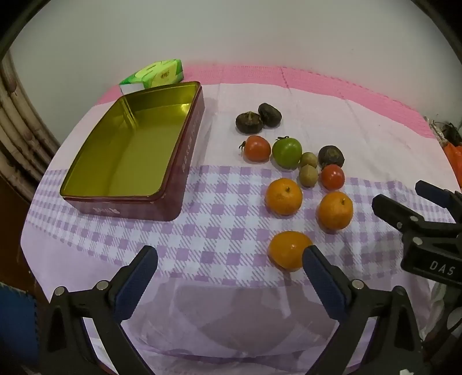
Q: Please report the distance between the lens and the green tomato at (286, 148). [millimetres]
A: 197mm.
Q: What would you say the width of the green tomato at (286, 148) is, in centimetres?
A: 3.7cm.
